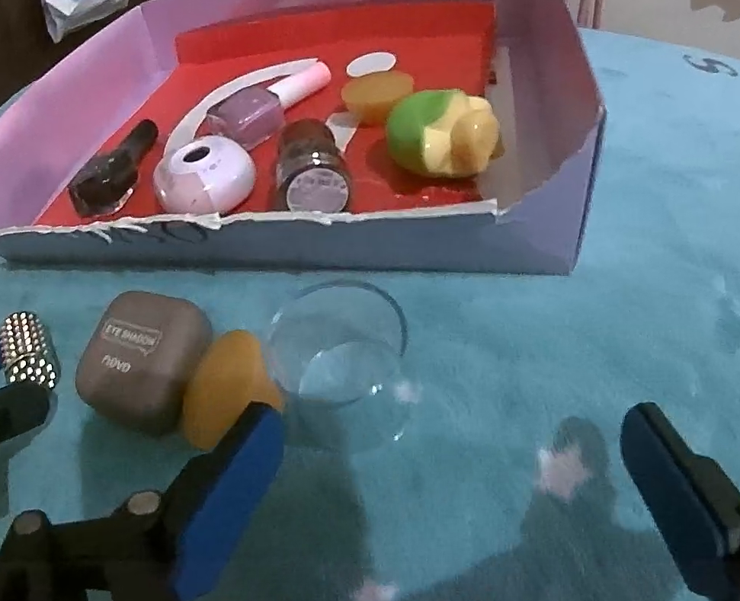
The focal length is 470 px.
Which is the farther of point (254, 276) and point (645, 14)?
point (645, 14)

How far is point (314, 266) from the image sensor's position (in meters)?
0.173

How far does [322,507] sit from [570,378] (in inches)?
3.30

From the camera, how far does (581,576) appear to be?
98mm

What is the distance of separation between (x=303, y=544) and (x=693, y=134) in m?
0.259

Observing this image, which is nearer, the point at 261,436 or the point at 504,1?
the point at 261,436

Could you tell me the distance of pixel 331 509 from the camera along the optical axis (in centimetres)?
12.4

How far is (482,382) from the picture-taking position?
138mm

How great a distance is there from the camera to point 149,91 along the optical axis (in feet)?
1.056

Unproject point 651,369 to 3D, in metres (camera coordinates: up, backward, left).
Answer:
(-0.023, -0.128, -0.088)

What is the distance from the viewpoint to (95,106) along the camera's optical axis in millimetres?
281

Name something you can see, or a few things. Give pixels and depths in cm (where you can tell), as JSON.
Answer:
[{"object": "clear glass cup", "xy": [338, 354]}, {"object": "purple tray", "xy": [296, 247], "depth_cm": 15.8}, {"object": "puff", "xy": [228, 400], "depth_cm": 12.4}]

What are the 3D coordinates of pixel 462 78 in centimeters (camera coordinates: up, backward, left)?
(12.9, -24.5, -5.0)

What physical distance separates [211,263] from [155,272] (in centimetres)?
3.3

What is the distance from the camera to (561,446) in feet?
0.396

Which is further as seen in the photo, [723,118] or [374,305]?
[723,118]

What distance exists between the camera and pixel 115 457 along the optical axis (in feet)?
0.471

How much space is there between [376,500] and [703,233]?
162mm
